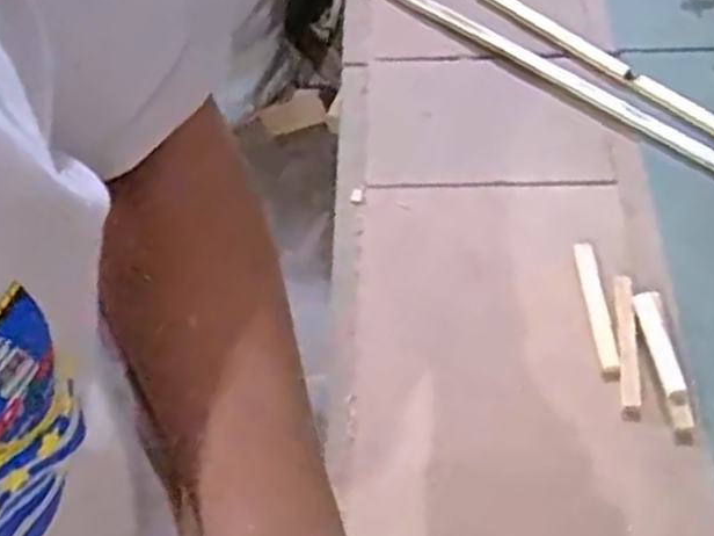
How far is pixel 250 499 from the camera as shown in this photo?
1.293 feet

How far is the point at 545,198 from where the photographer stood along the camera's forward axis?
69.7 centimetres

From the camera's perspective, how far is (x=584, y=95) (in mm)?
751

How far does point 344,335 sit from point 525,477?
171 mm

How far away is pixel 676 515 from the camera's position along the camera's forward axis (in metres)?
0.544

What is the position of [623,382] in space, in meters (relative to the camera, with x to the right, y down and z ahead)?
(0.187, 0.080, 0.604)

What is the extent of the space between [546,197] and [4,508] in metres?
0.503

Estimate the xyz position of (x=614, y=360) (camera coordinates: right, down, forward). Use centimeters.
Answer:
(18.4, 6.5, 61.3)

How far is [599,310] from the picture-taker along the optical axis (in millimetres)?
634

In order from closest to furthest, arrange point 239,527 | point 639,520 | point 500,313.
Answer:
1. point 239,527
2. point 639,520
3. point 500,313

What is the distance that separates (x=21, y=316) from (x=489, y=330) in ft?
1.434

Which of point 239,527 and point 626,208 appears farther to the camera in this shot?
point 626,208

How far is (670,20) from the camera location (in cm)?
80.0

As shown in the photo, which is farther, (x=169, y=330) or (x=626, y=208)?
(x=626, y=208)

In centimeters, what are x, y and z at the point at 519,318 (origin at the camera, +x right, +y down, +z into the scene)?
(12.2, 3.7, 64.8)

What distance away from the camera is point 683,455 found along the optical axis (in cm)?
56.7

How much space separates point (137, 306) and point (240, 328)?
4.7 centimetres

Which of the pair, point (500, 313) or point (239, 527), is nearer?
point (239, 527)

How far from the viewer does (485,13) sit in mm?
828

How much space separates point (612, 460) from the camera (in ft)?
1.862

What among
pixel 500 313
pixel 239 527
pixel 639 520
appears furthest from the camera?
pixel 500 313

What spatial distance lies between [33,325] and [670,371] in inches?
18.05

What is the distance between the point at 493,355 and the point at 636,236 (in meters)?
0.147
